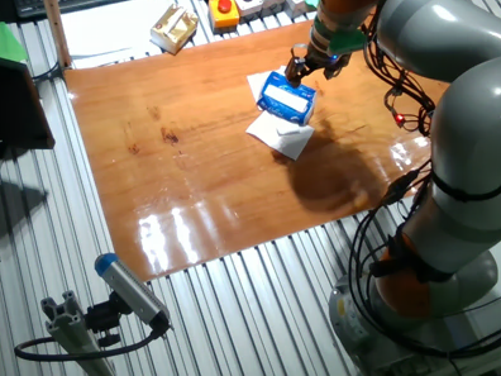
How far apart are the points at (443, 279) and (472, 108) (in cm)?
32.8
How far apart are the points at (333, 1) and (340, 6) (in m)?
0.016
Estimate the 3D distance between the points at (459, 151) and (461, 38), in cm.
18.1
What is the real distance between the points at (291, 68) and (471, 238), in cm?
55.0
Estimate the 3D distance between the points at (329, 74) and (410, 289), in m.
0.574
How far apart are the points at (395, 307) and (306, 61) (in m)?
0.542
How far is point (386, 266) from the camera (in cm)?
96.7
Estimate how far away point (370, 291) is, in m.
1.007
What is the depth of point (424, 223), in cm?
90.5
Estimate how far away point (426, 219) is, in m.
0.899
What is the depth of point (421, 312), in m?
0.951
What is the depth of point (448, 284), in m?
0.913
